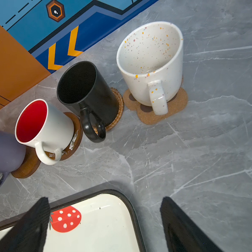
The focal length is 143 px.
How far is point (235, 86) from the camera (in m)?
0.23
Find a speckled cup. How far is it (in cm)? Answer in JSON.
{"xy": [150, 65], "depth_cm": 27.5}
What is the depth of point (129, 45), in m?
0.23
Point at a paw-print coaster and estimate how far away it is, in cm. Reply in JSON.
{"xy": [177, 103], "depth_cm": 24.8}
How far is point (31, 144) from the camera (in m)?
0.25
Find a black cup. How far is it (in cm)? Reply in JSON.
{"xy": [89, 94], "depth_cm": 21.4}
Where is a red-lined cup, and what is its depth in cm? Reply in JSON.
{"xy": [44, 125], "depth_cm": 24.3}
